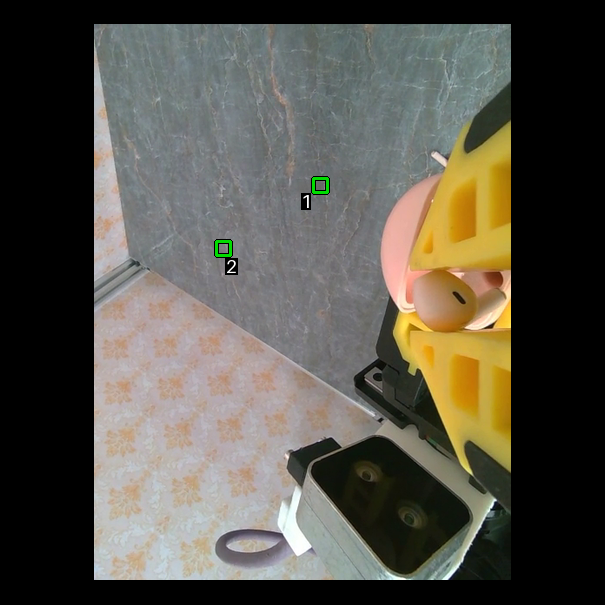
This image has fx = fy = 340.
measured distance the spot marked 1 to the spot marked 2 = 23.0 cm
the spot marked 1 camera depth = 41.5 cm
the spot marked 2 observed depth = 57.6 cm
